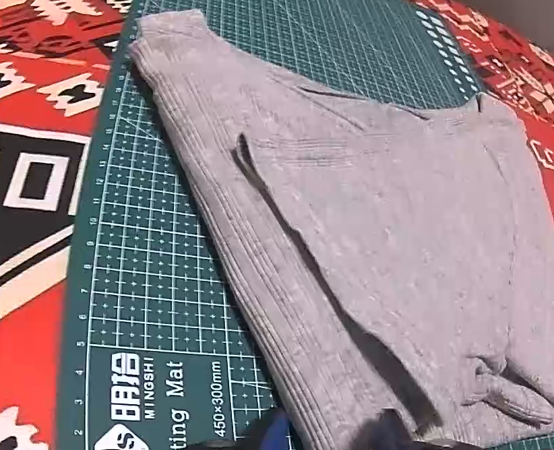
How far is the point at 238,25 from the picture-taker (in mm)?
314

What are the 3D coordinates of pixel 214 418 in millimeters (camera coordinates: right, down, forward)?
(-22, 65, 160)

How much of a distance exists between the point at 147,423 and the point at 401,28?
1.297 feet

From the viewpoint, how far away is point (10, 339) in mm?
150

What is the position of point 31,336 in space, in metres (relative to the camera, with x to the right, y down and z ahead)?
(-0.085, 0.034, 0.153)

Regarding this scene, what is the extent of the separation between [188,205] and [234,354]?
6.8cm

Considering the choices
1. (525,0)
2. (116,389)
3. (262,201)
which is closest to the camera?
(116,389)

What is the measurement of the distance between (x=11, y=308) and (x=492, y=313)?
0.201 m

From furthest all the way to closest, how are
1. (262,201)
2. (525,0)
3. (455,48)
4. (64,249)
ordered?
(525,0) → (455,48) → (262,201) → (64,249)

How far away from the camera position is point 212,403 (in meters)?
0.164

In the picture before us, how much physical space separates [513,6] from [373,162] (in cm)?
176.0

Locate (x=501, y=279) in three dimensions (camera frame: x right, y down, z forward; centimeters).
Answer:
(11.0, 2.5, 22.9)

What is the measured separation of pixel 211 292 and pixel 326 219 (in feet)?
0.184

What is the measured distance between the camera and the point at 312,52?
329 mm

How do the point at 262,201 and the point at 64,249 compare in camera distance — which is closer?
the point at 64,249

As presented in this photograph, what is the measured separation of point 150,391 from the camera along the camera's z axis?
6.21 inches

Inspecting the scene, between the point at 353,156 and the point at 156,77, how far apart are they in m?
0.103

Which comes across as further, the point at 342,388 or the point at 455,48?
the point at 455,48

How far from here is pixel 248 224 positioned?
195 mm

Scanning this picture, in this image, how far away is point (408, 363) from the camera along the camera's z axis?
6.93 inches

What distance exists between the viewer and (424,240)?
0.227 m

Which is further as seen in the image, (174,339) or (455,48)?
(455,48)

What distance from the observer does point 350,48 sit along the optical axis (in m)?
0.355
